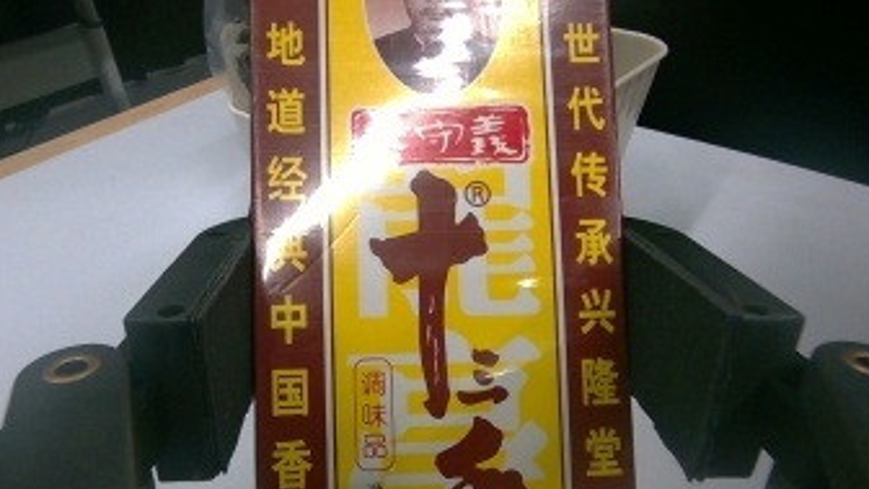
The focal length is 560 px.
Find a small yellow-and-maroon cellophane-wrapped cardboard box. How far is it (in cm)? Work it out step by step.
Pixel: (446, 443)
Edges: (257, 286), (621, 273)
Apparent size = √((621 − 257)² + (286 − 273)²) = 364 px
True size ≈ 5.3 cm
Depth = focal length × true size ÷ apparent size = 560 × 5.3 ÷ 364 = 8.2 cm
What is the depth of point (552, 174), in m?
0.083
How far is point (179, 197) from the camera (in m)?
0.366
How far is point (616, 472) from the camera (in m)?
0.082
